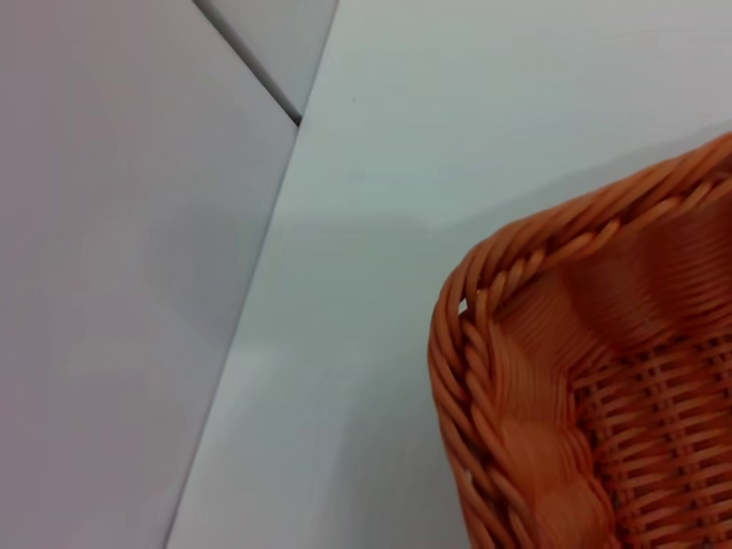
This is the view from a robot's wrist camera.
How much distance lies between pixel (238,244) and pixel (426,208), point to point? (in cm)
7.6 cm.
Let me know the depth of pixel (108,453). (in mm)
233 mm.
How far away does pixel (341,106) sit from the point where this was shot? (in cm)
29.3 cm.
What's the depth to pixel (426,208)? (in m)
0.280 m.
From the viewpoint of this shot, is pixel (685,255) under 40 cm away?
Yes.
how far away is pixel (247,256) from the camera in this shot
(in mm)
286 mm.
